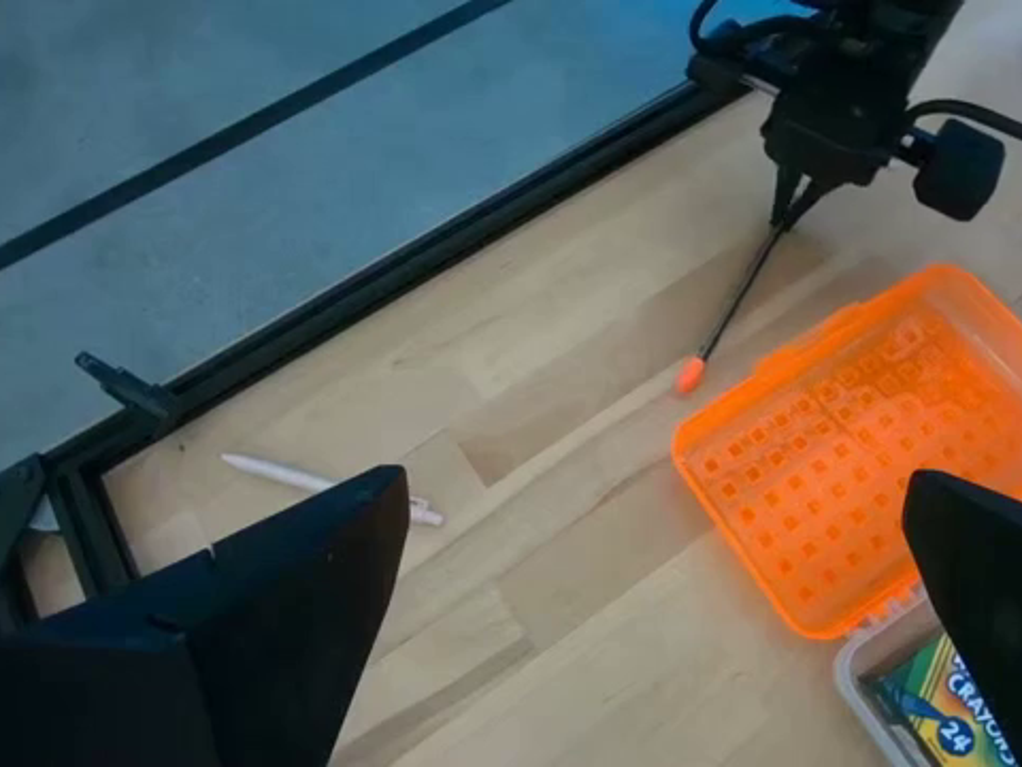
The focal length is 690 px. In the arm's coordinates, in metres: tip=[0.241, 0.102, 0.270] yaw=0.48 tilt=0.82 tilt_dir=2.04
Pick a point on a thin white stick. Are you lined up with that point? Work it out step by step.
Thin white stick: pixel (256, 467)
Spot straight below the gripper: (609, 674)
Offset right in the image ≈ -0.208 m
Offset up in the image ≈ 0.115 m
Image right, in the arm's axes = (cos(yaw), sin(yaw)) = (cos(0.48), sin(0.48)) = (0.887, 0.462)
Image up, in the arm's axes = (-sin(yaw), cos(yaw)) = (-0.462, 0.887)
Move = offset right × image right + offset up × image up = -0.208 × (0.887, 0.462) + 0.115 × (-0.462, 0.887) = (-0.238, 0.006) m
Goal = tip + move = (0.241, 0.102) + (-0.238, 0.006) = (0.003, 0.108) m
Length of the move = √((-0.238)² + 0.006²) = 0.238 m
Lined up (within 0.02 m)? 0.238 ≥ 0.02, so no
